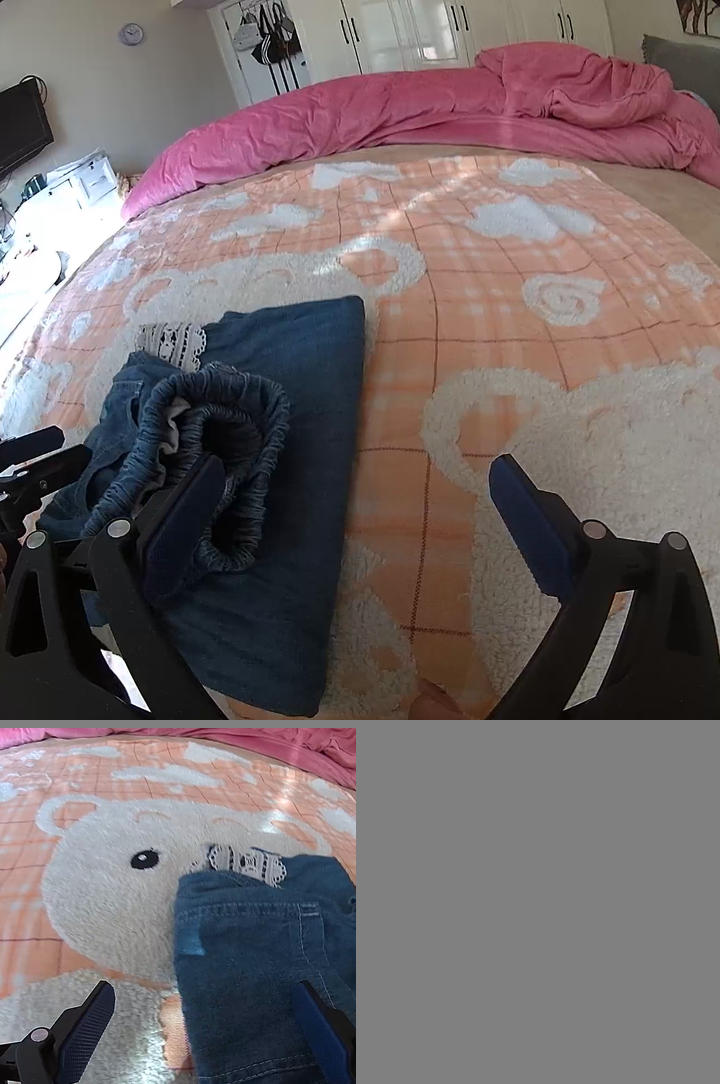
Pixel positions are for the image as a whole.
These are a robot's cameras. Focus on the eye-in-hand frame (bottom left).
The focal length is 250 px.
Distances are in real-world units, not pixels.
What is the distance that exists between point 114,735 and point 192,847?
0.637 metres

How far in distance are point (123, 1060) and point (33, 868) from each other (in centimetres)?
17.9

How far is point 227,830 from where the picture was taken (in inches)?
10.84

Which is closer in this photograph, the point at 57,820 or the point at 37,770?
the point at 57,820

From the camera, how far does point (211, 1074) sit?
9.3 centimetres

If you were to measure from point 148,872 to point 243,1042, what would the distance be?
0.156 meters

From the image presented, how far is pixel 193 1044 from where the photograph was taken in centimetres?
10.5

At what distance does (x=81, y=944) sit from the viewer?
0.513ft

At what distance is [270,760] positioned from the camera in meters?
0.606

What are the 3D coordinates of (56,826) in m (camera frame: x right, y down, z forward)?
(-0.138, -0.090, 0.247)

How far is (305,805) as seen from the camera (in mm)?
376

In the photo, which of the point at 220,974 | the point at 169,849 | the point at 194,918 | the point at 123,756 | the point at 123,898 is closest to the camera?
the point at 220,974

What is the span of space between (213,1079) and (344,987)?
0.079 m

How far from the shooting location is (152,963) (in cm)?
15.3

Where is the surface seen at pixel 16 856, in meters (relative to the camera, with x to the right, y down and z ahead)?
(-0.164, -0.051, 0.210)

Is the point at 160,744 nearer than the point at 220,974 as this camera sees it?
No

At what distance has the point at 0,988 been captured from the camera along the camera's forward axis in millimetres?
127
